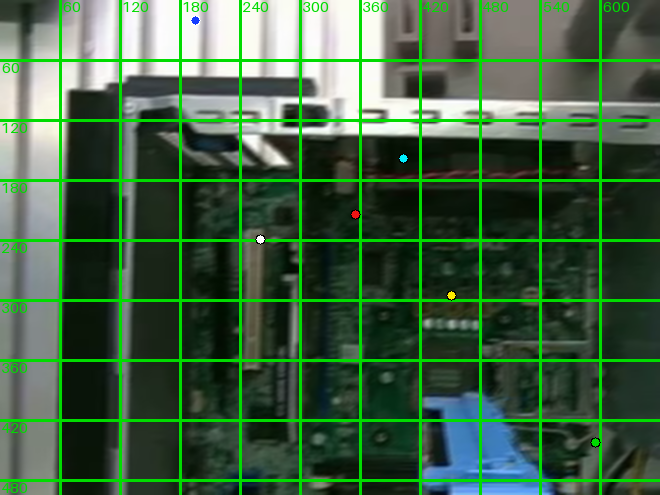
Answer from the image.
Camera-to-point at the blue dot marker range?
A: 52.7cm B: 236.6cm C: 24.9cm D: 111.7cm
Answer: A
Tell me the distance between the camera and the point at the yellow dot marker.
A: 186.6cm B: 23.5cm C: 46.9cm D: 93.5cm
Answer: C
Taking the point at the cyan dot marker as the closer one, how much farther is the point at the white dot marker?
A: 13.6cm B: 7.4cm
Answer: A
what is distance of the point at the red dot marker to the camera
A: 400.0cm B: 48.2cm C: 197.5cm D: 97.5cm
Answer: B
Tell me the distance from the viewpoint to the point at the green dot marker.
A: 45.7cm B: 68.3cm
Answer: A
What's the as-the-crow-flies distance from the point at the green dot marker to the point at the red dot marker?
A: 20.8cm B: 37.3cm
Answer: A
